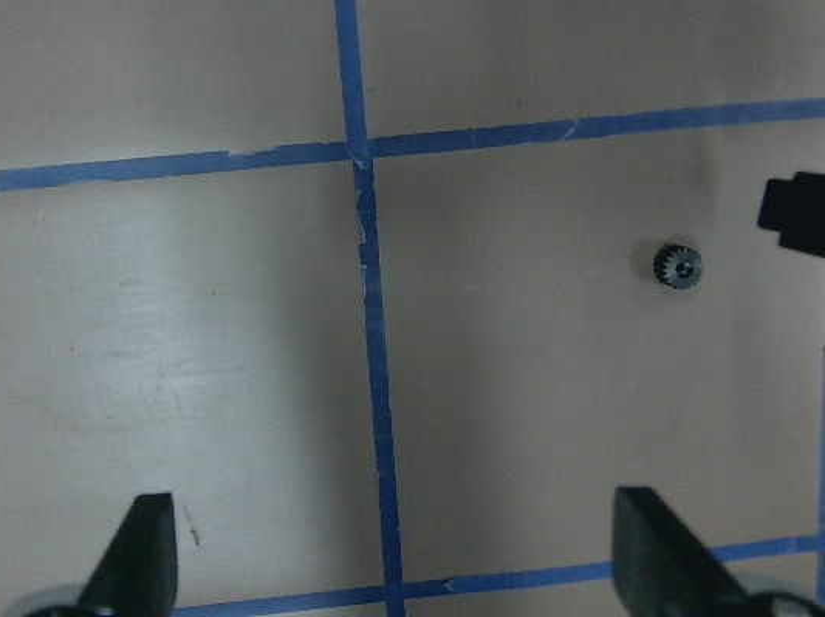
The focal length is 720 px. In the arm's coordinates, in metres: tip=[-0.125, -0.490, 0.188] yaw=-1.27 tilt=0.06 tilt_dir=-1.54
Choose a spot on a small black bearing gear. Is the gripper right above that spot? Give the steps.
Small black bearing gear: at (678, 265)
Going straight down, the gripper lands at: (339, 310)
Gap right in the image ≈ 0.172 m
Gap up in the image ≈ 0.020 m
Image right, in the arm's axes = (cos(yaw), sin(yaw)) = (cos(-1.27), sin(-1.27)) = (0.296, -0.955)
Image up, in the arm's axes = (-sin(yaw), cos(yaw)) = (0.955, 0.296)
Move = gap right * image right + gap up * image up = 0.172 * (0.296, -0.955) + 0.020 * (0.955, 0.296) = (0.070, -0.158) m
New position = tip + move = (-0.125, -0.490) + (0.070, -0.158) = (-0.055, -0.648) m
Length of the move = sqrt(0.070^2 + (-0.158)^2) = 0.173 m
Lined up (within 0.02 m)? 0.173 >= 0.02, so no
